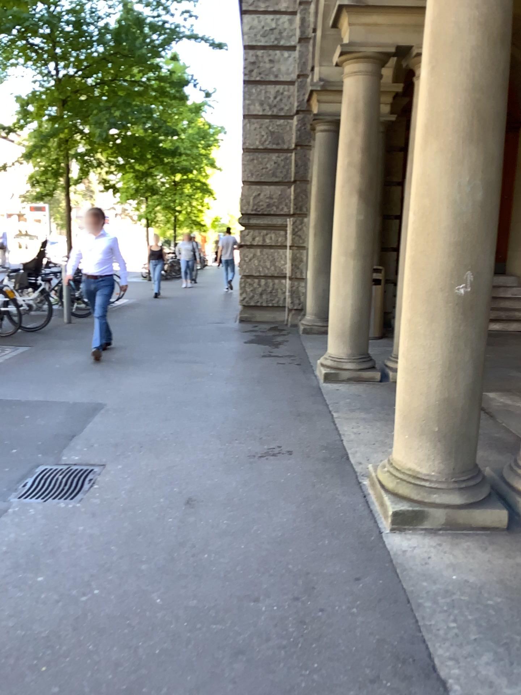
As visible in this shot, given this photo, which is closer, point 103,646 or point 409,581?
point 103,646

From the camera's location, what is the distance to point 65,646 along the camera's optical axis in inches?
79.0

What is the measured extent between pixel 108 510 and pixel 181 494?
0.41 m

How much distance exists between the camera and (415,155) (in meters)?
2.69

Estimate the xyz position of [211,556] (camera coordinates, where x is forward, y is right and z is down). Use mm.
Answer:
(2582, -226, 956)

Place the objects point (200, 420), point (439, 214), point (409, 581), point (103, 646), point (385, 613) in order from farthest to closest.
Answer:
point (200, 420), point (439, 214), point (409, 581), point (385, 613), point (103, 646)

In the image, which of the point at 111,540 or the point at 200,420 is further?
the point at 200,420

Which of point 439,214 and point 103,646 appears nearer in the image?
point 103,646

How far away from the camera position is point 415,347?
2795 millimetres

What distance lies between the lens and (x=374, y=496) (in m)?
2.97

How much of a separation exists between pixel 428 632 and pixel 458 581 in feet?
1.23

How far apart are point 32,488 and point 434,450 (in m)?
2.24

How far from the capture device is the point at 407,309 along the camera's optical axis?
277 centimetres

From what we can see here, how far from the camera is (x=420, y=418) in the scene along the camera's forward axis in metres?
2.83

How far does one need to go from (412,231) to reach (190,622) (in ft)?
6.39

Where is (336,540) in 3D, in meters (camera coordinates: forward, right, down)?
(2.70, 0.35, 0.92)

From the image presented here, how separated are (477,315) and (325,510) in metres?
1.26

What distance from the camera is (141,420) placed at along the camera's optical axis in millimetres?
4547

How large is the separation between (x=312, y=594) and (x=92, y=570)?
956 millimetres

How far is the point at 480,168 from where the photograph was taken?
2582 mm

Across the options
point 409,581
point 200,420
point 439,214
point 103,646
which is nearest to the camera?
point 103,646

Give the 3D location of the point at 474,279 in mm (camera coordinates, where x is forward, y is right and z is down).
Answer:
(2660, 995, -307)

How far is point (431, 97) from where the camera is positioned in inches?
102
